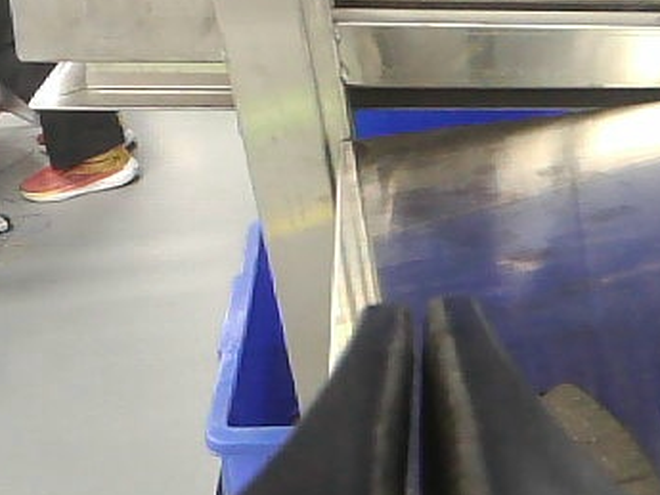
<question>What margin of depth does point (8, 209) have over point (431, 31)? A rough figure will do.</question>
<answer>1.8 metres</answer>
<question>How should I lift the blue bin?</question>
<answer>Grip it firmly by its rim.</answer>
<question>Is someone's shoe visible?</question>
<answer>Yes, at the upper left.</answer>
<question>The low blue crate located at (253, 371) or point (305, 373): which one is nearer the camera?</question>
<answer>Point (305, 373)</answer>
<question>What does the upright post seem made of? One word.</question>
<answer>Metal</answer>
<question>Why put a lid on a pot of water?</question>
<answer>A lid traps heat, so the water boils faster.</answer>
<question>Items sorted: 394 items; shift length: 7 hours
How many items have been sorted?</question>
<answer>394 items have been sorted.</answer>
